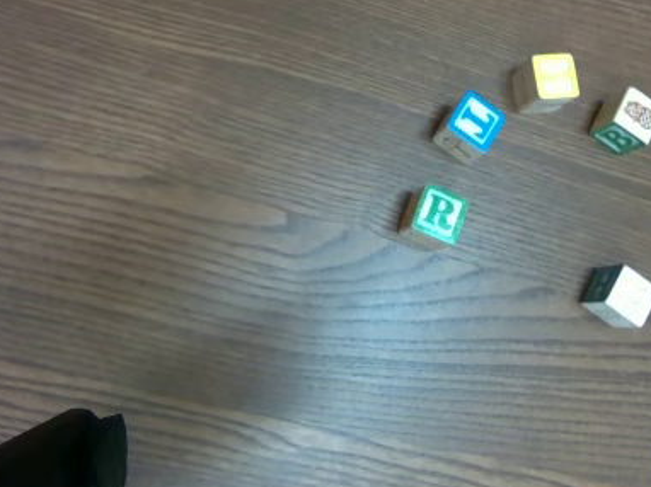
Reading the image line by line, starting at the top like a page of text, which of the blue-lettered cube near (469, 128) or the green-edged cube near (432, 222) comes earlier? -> the blue-lettered cube
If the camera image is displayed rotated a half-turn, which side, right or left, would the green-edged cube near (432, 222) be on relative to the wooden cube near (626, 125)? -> right
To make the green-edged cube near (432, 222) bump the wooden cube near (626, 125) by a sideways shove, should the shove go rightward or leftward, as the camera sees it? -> rightward
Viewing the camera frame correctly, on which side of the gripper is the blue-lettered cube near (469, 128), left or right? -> right
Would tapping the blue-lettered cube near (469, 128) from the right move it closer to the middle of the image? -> yes
